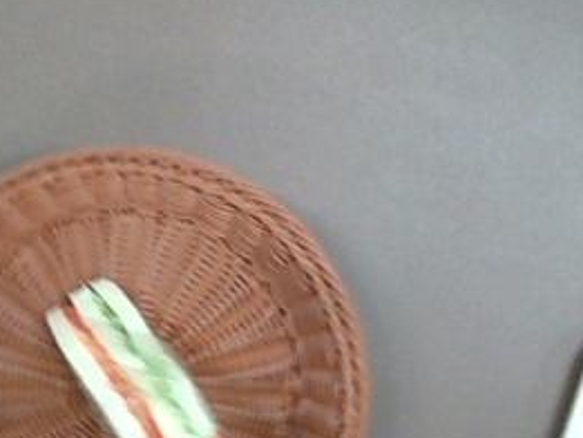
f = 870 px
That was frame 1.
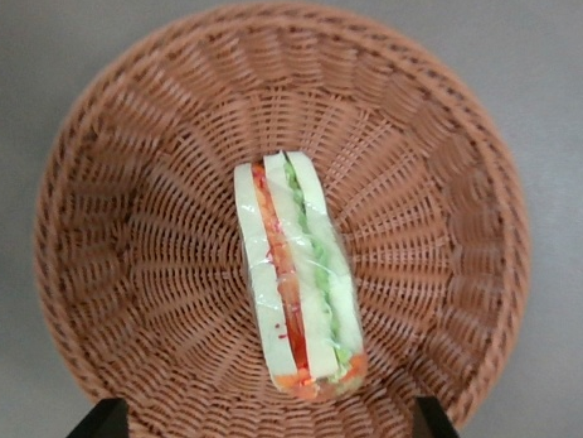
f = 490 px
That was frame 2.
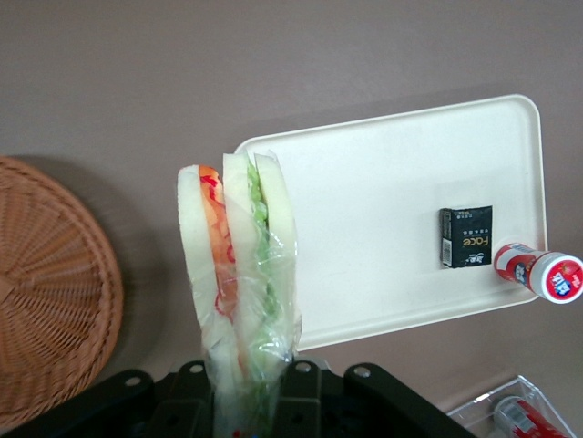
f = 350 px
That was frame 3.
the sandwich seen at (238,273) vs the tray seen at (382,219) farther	The tray.
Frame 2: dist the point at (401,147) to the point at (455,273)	8.8 cm.
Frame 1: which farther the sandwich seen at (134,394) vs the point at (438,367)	The point at (438,367).
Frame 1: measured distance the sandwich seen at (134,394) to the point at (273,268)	12.3 cm.
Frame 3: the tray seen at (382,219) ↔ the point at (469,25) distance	25.2 cm.
